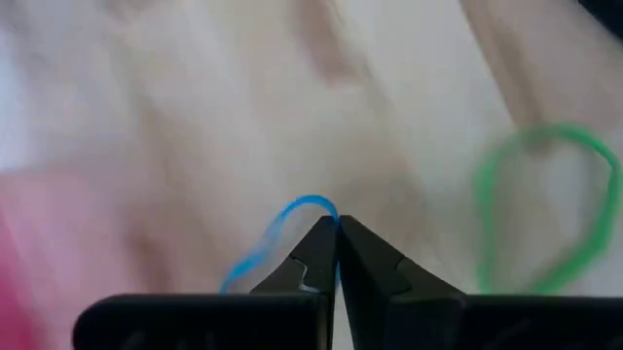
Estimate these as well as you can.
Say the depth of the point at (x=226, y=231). 4.9 in.
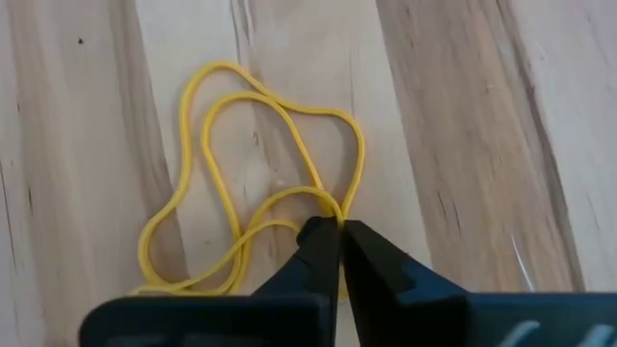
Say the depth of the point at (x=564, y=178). 3.5 in.
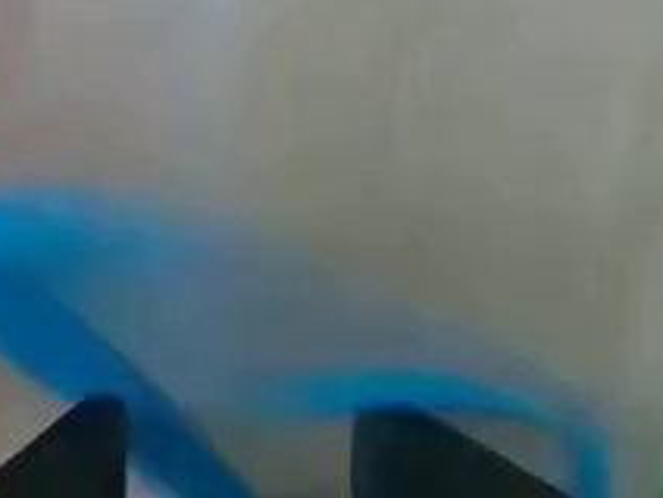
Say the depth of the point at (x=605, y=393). 4.8 in.
